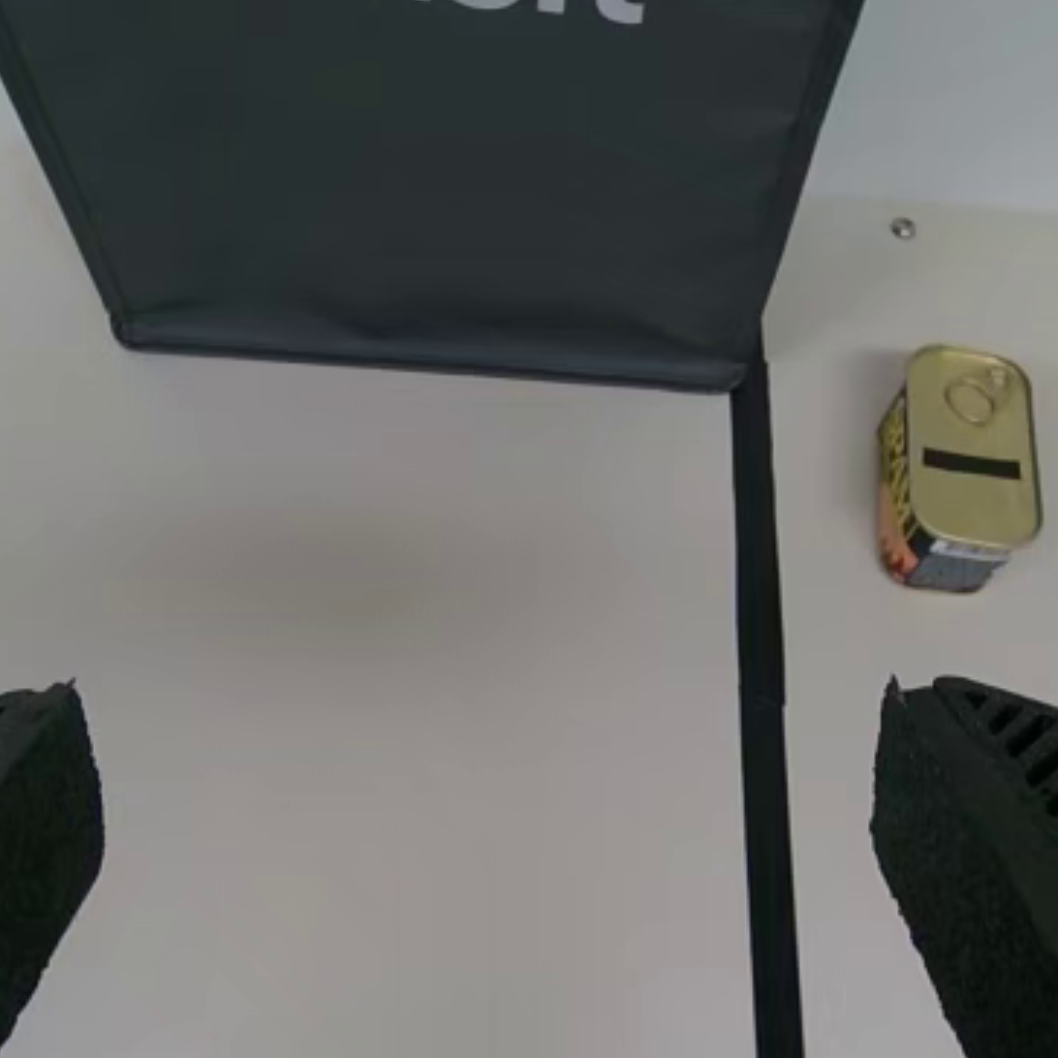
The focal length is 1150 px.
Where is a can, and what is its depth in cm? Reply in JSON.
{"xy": [957, 454], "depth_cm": 48.1}
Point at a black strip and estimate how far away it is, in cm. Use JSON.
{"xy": [751, 411], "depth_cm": 54.0}
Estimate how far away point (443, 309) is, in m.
0.51
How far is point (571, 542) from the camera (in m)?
0.50
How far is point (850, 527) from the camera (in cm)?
51.5
